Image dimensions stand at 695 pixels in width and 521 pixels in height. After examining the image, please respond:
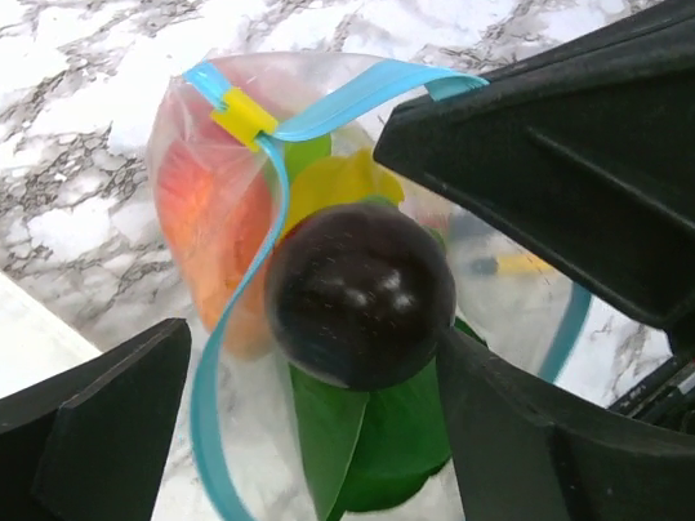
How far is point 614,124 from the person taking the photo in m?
0.106

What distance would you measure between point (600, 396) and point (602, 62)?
1.437ft

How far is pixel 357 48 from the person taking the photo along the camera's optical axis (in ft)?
1.489

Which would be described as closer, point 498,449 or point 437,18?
point 498,449

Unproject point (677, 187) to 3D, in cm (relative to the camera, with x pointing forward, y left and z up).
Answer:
(10.8, -6.9, 1.5)

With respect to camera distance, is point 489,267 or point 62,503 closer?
point 62,503

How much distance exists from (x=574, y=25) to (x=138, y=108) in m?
0.432

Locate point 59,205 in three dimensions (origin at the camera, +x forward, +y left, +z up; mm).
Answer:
(370, 216, 41)

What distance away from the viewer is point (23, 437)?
2.69 inches

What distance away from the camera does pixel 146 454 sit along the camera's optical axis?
113 mm

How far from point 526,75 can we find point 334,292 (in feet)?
0.240

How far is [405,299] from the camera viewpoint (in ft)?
0.475

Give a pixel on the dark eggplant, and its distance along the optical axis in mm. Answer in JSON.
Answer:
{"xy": [359, 292], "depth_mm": 143}

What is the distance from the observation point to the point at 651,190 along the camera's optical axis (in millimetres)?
108

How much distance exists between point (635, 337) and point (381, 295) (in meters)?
0.436

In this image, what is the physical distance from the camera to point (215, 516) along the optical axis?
36.4cm

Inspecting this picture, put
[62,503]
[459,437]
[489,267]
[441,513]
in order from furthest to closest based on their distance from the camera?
[489,267], [441,513], [459,437], [62,503]

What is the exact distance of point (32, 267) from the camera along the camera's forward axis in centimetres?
35.8
